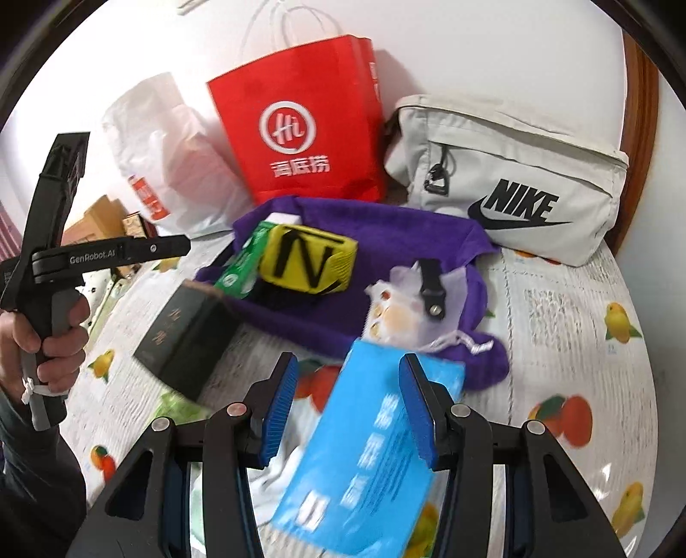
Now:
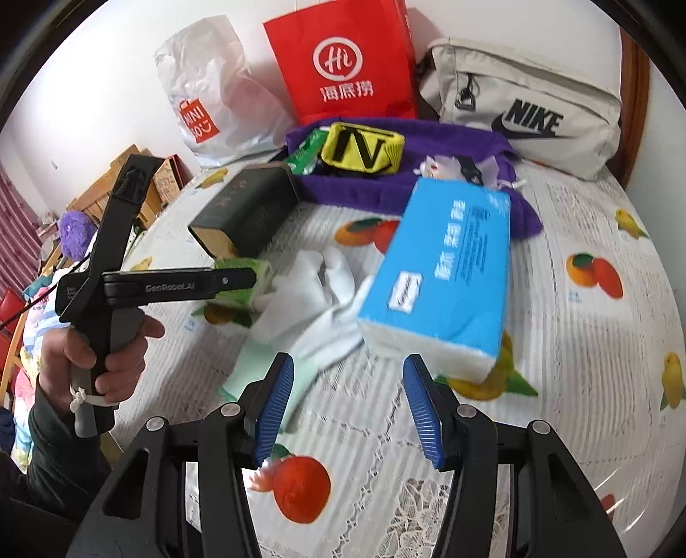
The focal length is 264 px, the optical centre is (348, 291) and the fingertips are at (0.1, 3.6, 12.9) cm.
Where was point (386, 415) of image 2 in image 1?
out of view
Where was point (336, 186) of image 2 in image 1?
[271, 322]
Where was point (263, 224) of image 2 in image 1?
[199, 364]
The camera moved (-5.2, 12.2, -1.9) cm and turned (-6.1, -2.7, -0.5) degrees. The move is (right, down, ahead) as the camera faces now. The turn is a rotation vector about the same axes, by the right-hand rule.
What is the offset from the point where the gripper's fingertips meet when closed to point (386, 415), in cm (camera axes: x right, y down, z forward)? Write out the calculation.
In image 1: out of view, so can't triangulate
Depth ~ 16.6 cm
Right of the camera ~ 2.6 cm
Down from the camera ~ 8.4 cm
Offset = (right, down, depth) - fingertips = (2.6, 8.4, 16.6) - (0.1, 3.6, 12.9) = (2.5, 4.8, 3.7) cm
Between the fingers? no
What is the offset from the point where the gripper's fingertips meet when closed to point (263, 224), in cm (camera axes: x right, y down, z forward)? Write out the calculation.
In image 1: (199, 364)
Lens distortion: too large to triangulate
Depth ~ 27.6 cm
Right of the camera ~ -9.5 cm
Down from the camera ~ -7.4 cm
Offset = (right, down, depth) - fingertips = (-9.5, -7.4, 27.6) - (0.1, 3.6, 12.9) = (-9.6, -11.0, 14.7) cm
Between the fingers? no
